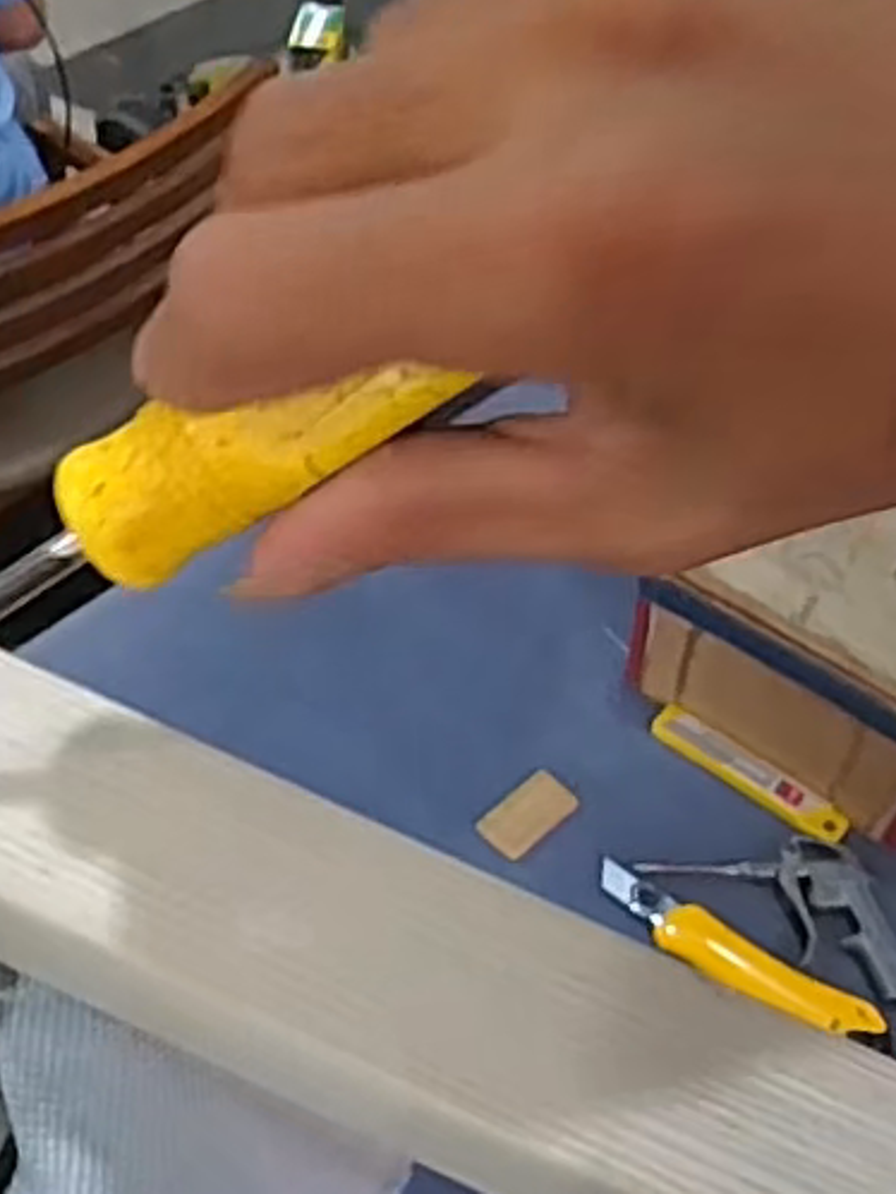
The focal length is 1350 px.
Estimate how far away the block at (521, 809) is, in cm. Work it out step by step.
Edges: (491, 848), (564, 783)
True size across the view ~ 6.1 cm
Apparent size = sqrt((564 - 491)**2 + (848 - 783)**2) = 98 px
Depth = focal length * true size / apparent size = 1350 * 6.1 / 98 = 84.0 cm
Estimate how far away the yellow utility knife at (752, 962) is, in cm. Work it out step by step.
Edges: (601, 873), (883, 1035)
True size across the view ~ 18.6 cm
Apparent size = sqrt((883 - 601)**2 + (1035 - 873)**2) = 325 px
Depth = focal length * true size / apparent size = 1350 * 18.6 / 325 = 77.3 cm
